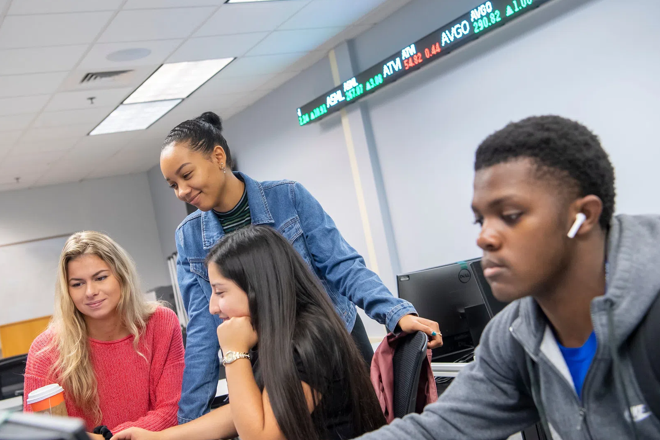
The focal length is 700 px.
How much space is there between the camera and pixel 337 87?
535cm

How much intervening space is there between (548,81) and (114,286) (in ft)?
9.34

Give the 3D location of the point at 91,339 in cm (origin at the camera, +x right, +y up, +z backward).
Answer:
(-72, -36, -210)

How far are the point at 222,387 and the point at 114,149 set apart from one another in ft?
17.5

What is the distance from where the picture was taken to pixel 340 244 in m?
2.07

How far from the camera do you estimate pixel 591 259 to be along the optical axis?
2.98ft

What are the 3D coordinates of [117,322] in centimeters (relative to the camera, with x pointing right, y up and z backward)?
(-65, -31, -214)

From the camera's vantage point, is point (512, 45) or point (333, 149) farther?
point (333, 149)

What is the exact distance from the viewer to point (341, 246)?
207 centimetres

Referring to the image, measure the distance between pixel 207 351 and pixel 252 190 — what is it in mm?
494

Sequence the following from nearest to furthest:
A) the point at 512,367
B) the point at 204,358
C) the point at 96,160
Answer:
the point at 512,367 < the point at 204,358 < the point at 96,160

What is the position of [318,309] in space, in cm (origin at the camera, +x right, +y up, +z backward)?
(-3, -20, -159)

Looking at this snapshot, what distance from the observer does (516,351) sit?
1.05 m

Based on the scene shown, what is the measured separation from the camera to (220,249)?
166cm

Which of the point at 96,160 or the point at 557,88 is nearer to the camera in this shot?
the point at 557,88

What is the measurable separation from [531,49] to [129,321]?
2933 millimetres

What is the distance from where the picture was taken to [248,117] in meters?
7.13

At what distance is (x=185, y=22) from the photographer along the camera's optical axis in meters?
4.29

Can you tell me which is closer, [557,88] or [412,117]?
[557,88]

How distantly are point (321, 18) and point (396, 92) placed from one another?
2.61 ft

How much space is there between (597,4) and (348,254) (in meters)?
2.42

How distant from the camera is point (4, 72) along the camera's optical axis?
4.52 metres

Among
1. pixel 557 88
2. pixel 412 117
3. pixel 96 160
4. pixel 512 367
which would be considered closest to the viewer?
pixel 512 367
